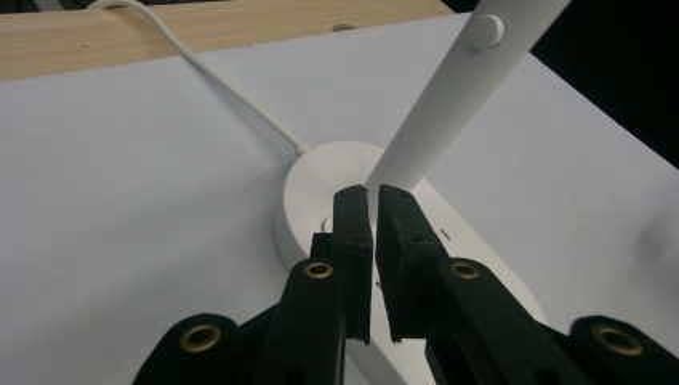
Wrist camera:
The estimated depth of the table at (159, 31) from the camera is 0.290 metres.
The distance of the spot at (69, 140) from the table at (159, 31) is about 0.145 metres.
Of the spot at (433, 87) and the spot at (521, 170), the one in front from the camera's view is the spot at (433, 87).
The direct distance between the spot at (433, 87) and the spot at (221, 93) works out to 0.172 metres.
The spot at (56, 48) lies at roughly 0.250 metres from the camera.
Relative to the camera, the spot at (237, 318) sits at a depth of 0.168 metres.
